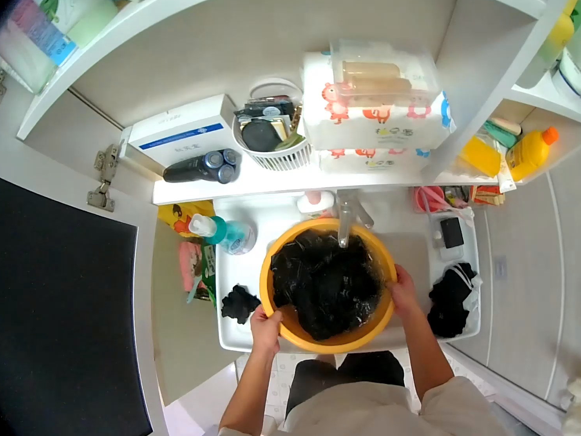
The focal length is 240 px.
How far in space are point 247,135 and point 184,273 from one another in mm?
872

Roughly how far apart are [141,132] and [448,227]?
76.4 centimetres

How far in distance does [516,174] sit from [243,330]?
31.37 inches

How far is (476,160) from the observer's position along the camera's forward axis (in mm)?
293

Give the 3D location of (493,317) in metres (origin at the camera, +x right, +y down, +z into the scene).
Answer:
(0.576, 0.294, 0.471)

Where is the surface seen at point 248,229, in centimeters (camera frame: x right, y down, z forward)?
(-12.1, 3.4, 69.1)

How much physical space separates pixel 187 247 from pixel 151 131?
0.81 meters

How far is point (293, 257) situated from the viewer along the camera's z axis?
2.009 feet

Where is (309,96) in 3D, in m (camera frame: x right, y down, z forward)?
(0.016, -0.116, 0.211)

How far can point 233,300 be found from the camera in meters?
0.69

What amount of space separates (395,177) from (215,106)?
286 mm

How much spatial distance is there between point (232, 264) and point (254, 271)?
70mm

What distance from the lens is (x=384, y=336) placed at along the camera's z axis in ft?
2.08

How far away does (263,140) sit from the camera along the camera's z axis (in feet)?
1.08

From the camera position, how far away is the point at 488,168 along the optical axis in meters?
0.28

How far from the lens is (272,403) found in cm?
126.1

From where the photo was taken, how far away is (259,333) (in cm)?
49.7

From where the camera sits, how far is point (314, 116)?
0.21 metres
